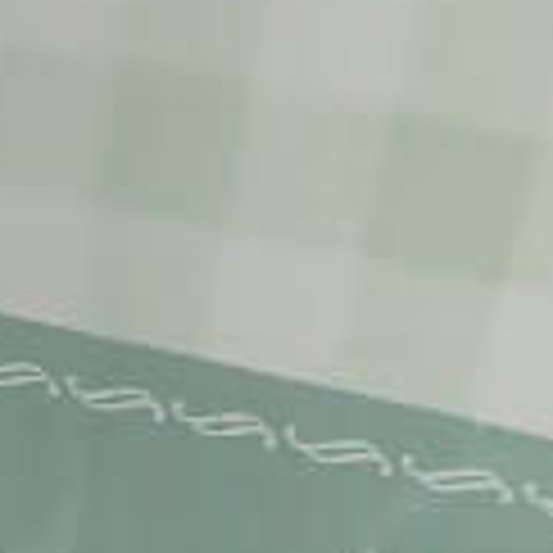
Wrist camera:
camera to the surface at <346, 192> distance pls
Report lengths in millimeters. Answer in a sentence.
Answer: The surface at <346, 192> appears at a camera distance of 303 millimeters.
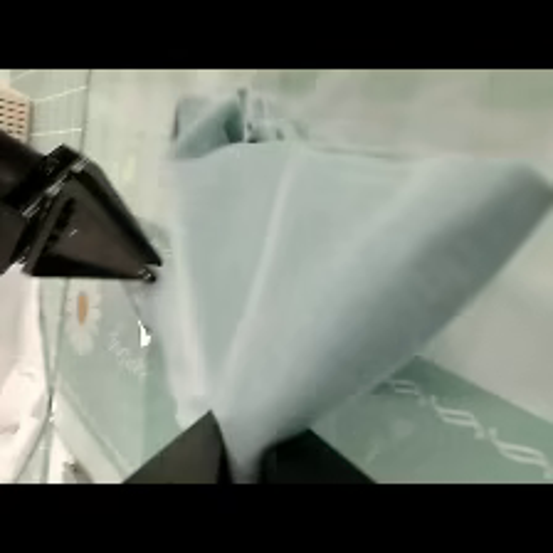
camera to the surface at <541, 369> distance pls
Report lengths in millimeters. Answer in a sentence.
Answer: The surface at <541, 369> appears at a camera distance of 232 millimeters.
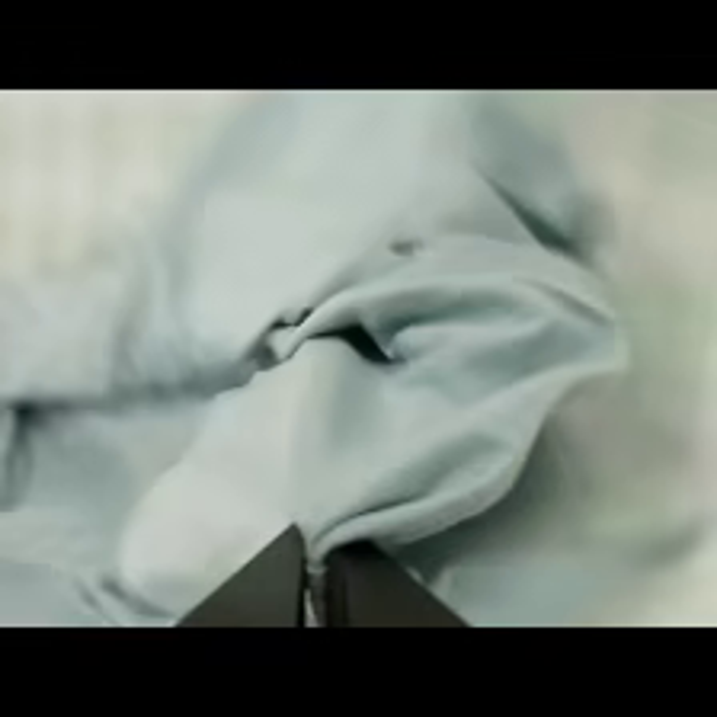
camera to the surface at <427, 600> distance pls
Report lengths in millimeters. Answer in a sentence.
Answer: The surface at <427, 600> appears at a camera distance of 142 millimeters.
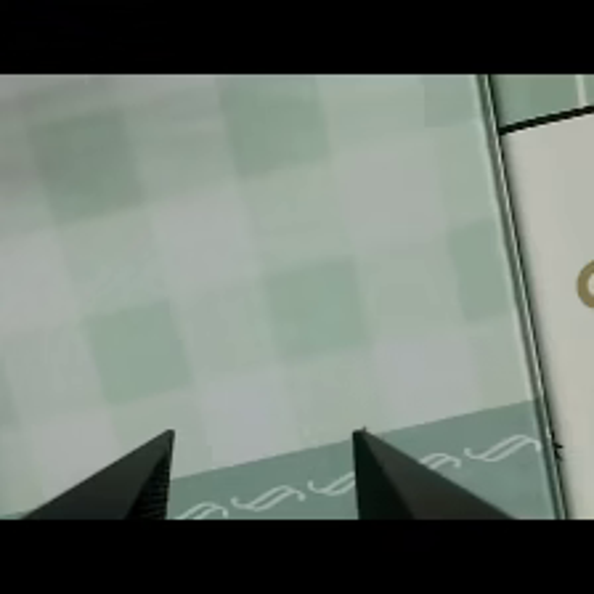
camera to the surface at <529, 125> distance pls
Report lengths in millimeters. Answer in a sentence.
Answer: The surface at <529, 125> appears at a camera distance of 256 millimeters.
